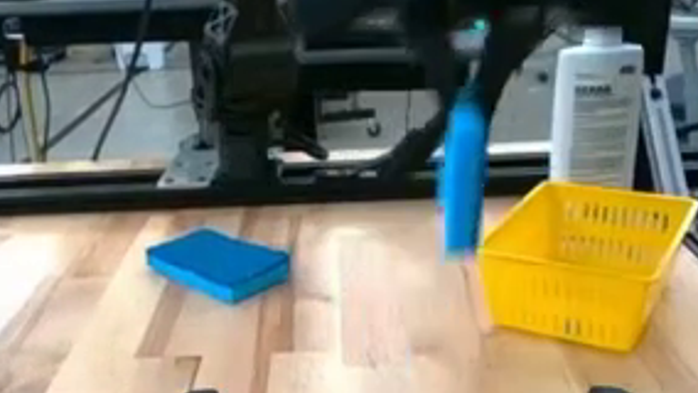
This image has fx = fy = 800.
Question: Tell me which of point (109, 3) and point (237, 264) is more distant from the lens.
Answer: point (109, 3)

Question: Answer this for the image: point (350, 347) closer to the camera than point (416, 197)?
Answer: yes

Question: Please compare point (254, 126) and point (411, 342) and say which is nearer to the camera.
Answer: point (411, 342)

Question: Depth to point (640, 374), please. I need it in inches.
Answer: about 18 inches

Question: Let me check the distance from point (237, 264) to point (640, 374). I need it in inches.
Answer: about 12 inches

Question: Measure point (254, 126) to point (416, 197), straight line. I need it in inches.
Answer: about 7 inches

